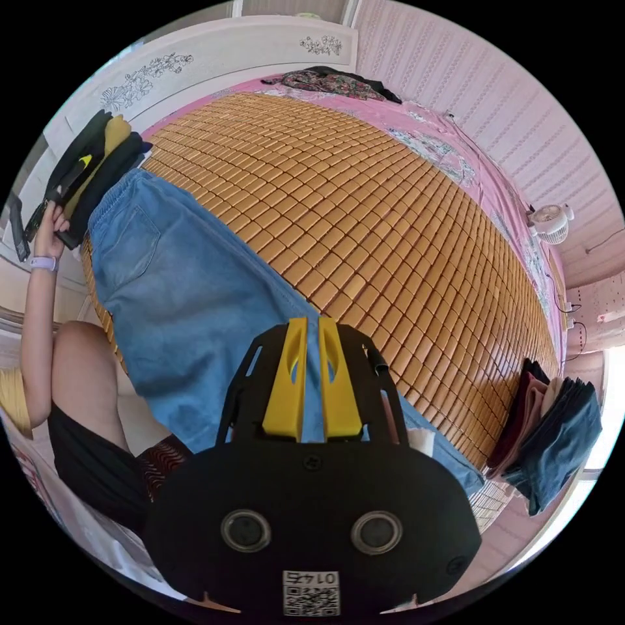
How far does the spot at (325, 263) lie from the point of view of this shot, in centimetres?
25.8 cm or so.

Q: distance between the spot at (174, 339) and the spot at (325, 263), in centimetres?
roughly 23.2 cm

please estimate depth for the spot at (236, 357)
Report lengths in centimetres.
I'd estimate 20.1 cm.

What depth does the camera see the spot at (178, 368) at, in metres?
Estimated at 0.188 m.

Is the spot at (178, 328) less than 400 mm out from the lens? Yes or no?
Yes.

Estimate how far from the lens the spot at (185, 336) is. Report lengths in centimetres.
Around 19.7 cm.

